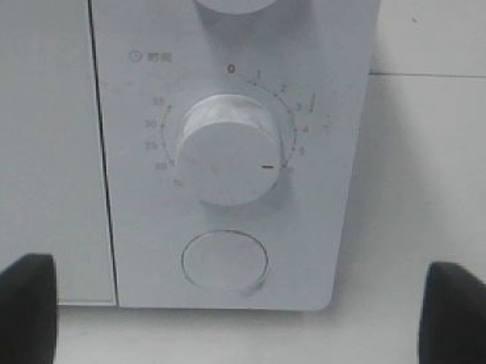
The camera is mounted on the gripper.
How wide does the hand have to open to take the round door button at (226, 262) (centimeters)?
Approximately 3.6 cm.
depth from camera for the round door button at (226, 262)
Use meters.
Approximately 0.270 m.
